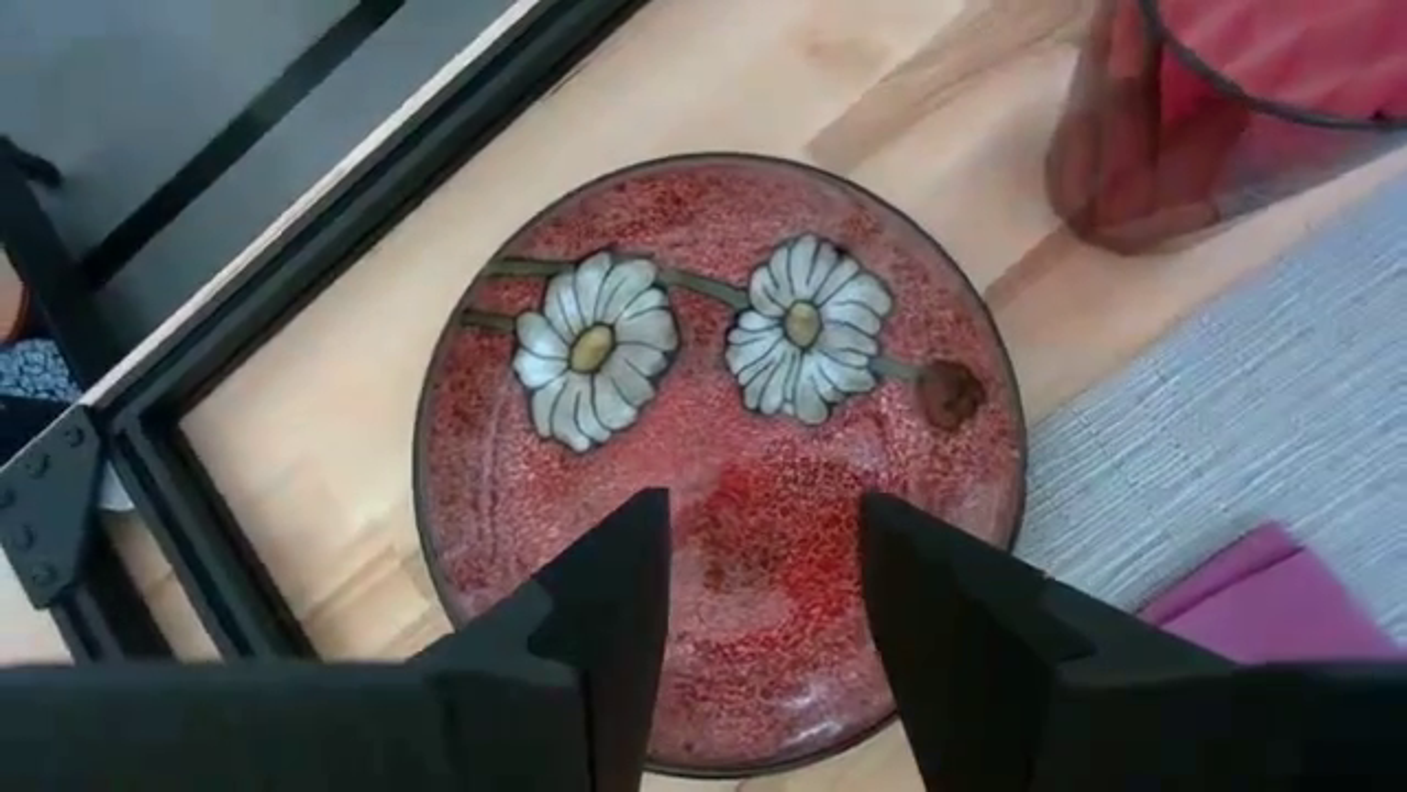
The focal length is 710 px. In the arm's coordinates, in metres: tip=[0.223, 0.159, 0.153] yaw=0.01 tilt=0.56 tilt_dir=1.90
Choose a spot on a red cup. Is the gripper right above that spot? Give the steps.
Red cup: at (1238, 100)
Where the gripper would land: (821, 532)
Gap right in the picture ≈ 0.095 m
Gap up in the picture ≈ 0.088 m
Picture right, in the arm's axes = (cos(yaw), sin(yaw)) = (cos(0.01), sin(0.01)) = (1.000, 0.010)
Picture up, in the arm's axes = (-sin(yaw), cos(yaw)) = (-0.010, 1.000)
Move = gap right * picture right + gap up * picture up = 0.095 * (1.000, 0.010) + 0.088 * (-0.010, 1.000) = (0.094, 0.089) m
Target = tip + move = (0.223, 0.159) + (0.094, 0.089) = (0.317, 0.248) m
Length of the move = sqrt(0.094^2 + 0.089^2) = 0.129 m
Lined up (within 0.02 m)? 0.129 >= 0.02, so no
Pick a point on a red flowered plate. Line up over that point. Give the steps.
Red flowered plate: at (719, 342)
Where the gripper would land: (821, 532)
Gap right in the picture ≈ -0.035 m
Gap up in the picture ≈ 0.069 m
Picture right, in the arm's axes = (cos(yaw), sin(yaw)) = (cos(0.01), sin(0.01)) = (1.000, 0.010)
Picture up, in the arm's axes = (-sin(yaw), cos(yaw)) = (-0.010, 1.000)
Move = gap right * picture right + gap up * picture up = -0.035 * (1.000, 0.010) + 0.069 * (-0.010, 1.000) = (-0.036, 0.069) m
Target = tip + move = (0.223, 0.159) + (-0.036, 0.069) = (0.187, 0.228) m
Length of the move = sqrt((-0.036)^2 + 0.069^2) = 0.078 m
Lined up before moving (within 0.02 m)? 0.078 >= 0.02, so no
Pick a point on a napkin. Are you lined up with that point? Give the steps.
Napkin: at (1263, 608)
Where the gripper would land: (821, 532)
Gap right in the picture ≈ 0.143 m
Gap up in the picture ≈ -0.026 m
Picture right, in the arm's axes = (cos(yaw), sin(yaw)) = (cos(0.01), sin(0.01)) = (1.000, 0.010)
Picture up, in the arm's axes = (-sin(yaw), cos(yaw)) = (-0.010, 1.000)
Move = gap right * picture right + gap up * picture up = 0.143 * (1.000, 0.010) + (-0.026) * (-0.010, 1.000) = (0.143, -0.025) m
Target = tip + move = (0.223, 0.159) + (0.143, -0.025) = (0.366, 0.134) m
Length of the move = sqrt(0.143^2 + (-0.025)^2) = 0.145 m
Lined up (within 0.02 m)? 0.145 >= 0.02, so no
